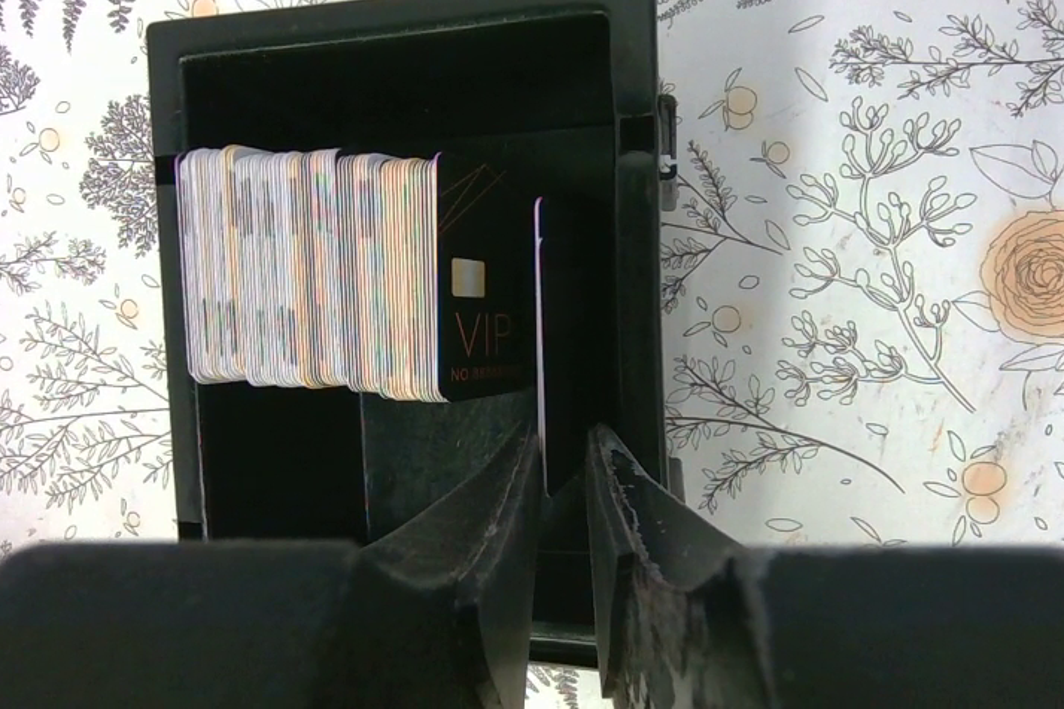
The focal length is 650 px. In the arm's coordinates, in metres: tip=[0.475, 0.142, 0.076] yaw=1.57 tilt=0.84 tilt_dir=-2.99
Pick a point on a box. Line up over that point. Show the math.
Box: at (407, 30)
Spot straight below the gripper: (563, 438)
Error right in the picture ≈ -0.032 m
Error up in the picture ≈ 0.091 m
Picture right, in the arm's axes = (cos(yaw), sin(yaw)) = (cos(1.57), sin(1.57)) = (0.001, 1.000)
Picture up, in the arm's axes = (-sin(yaw), cos(yaw)) = (-1.000, 0.001)
Move = error right × picture right + error up × picture up = -0.032 × (0.001, 1.000) + 0.091 × (-1.000, 0.001) = (-0.091, -0.032) m
Target = tip + move = (0.475, 0.142) + (-0.091, -0.032) = (0.384, 0.110) m
Distance to move = √((-0.091)² + (-0.032)²) = 0.096 m
Lined up to begin with (within 0.02 m)? 0.096 ≥ 0.02, so no
